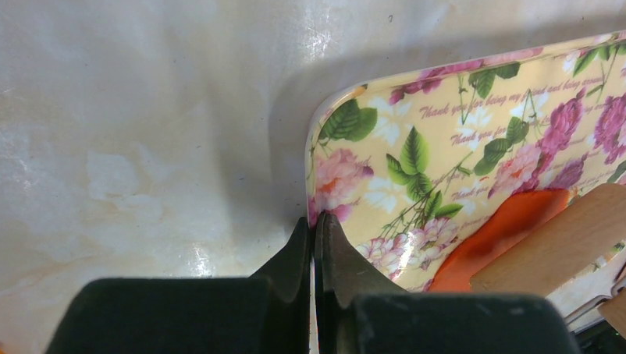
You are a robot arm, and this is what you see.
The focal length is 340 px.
Q1. Which object has the greater depth, the spot at pixel (430, 75) or the spot at pixel (509, 134)?
A1. spot at pixel (509, 134)

Q2. depth from camera for the spot at pixel (381, 249)
Answer in inches.
A2. 6.8

Q3. Quick one: depth of the spot at pixel (264, 219)? Answer in inches.
A3. 5.6

Q4. Find the distance between the spot at pixel (187, 125) and the camera. Answer in inches.
A4. 4.4

Q5. Distance between the spot at pixel (329, 165) and the spot at pixel (381, 249) please
Answer in inches.
A5. 2.5

